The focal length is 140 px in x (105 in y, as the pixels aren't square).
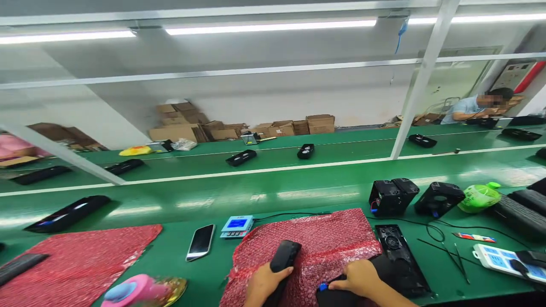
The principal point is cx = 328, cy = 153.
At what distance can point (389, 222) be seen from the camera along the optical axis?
617 mm

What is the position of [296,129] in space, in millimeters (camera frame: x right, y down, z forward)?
(-839, -839, 3571)

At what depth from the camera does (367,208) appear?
670 mm

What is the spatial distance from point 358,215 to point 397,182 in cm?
27.7

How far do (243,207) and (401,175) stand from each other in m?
1.241

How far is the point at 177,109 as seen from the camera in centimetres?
341.2

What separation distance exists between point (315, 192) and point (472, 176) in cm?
117.9

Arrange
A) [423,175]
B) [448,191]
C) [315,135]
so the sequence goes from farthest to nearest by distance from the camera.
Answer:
[315,135], [423,175], [448,191]

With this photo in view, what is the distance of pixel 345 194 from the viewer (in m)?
0.768

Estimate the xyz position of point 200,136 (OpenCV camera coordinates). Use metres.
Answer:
(-3.268, -0.553, 3.449)

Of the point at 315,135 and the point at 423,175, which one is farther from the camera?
the point at 315,135

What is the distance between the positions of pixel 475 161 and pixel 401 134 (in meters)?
0.835

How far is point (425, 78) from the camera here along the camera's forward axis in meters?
0.632

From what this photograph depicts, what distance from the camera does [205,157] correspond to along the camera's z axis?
1307 mm

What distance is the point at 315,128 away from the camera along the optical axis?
3.263 metres

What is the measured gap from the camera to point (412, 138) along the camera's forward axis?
1346mm

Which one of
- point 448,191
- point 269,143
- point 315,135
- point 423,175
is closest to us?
point 448,191

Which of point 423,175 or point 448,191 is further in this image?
point 423,175

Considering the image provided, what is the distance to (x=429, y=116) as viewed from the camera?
3.990m

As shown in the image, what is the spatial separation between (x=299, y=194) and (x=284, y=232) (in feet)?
0.788

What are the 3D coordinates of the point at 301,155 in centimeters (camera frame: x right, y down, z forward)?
(-21.9, 2.4, 112.7)

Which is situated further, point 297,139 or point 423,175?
point 297,139

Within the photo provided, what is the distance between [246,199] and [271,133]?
2973mm
